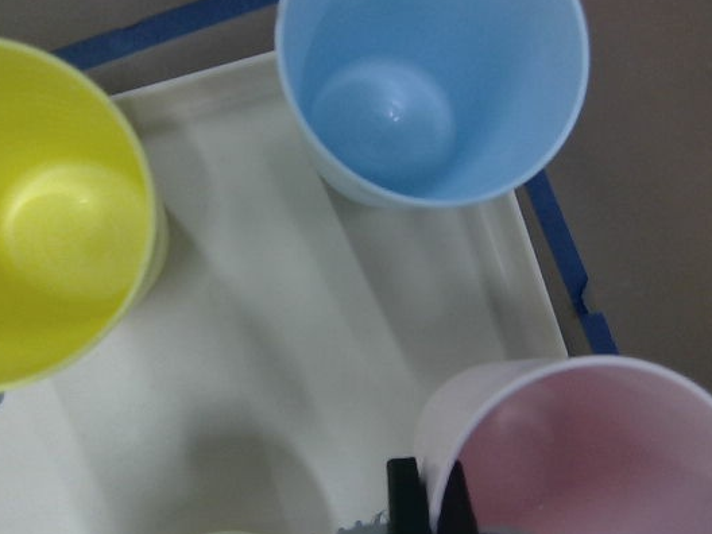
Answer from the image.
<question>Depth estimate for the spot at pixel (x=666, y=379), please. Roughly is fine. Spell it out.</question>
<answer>One hundred forty-four millimetres.</answer>
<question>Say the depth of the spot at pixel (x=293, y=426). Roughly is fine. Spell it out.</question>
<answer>Two hundred twenty-six millimetres.</answer>
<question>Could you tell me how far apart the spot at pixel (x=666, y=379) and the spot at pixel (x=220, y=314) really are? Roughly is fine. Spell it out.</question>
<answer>One hundred forty-four millimetres.</answer>
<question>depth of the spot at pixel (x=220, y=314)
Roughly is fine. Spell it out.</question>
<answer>Two hundred twenty-two millimetres.</answer>
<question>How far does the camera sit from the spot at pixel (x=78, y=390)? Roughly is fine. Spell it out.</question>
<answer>Two hundred sixteen millimetres.</answer>
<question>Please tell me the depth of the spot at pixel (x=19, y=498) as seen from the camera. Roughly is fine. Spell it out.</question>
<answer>Two hundred thirteen millimetres.</answer>
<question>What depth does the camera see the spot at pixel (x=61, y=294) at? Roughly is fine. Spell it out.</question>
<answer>Two hundred fourteen millimetres.</answer>
